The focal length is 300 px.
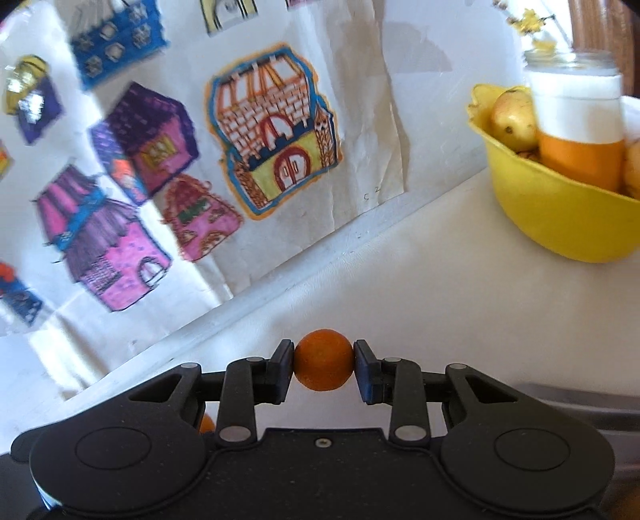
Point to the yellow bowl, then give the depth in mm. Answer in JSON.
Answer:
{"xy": [560, 215], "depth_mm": 155}

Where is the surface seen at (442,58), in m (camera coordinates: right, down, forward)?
(0.104, -0.189, 0.194)

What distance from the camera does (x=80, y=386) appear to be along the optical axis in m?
0.185

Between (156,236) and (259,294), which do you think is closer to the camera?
(156,236)

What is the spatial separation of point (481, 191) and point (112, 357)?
0.382m

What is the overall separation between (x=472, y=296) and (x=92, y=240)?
10.79 inches

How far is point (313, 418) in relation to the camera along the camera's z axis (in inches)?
7.27

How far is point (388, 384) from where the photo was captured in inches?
3.75

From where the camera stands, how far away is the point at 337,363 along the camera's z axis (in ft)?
0.402

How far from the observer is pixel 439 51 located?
18.9 cm

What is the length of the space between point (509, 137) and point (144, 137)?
10.87 inches

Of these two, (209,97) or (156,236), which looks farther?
(156,236)

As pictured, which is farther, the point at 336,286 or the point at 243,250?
the point at 336,286

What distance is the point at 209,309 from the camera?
0.225 m

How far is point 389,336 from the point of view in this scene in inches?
8.22

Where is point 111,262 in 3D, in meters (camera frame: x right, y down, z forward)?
(-0.148, -0.009, 0.172)

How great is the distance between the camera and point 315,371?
0.122 m

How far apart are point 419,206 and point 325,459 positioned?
0.269 meters
